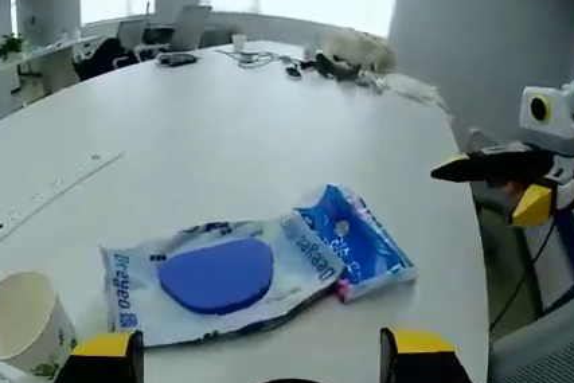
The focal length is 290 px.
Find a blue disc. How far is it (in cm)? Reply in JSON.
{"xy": [213, 278], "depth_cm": 25.0}
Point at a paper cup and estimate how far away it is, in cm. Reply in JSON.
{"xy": [24, 317], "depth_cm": 13.1}
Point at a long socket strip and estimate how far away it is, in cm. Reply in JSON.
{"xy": [43, 199], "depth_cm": 32.8}
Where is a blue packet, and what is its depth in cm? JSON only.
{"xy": [358, 251], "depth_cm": 28.2}
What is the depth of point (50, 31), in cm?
320.5
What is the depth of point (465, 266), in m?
0.294
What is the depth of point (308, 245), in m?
0.279
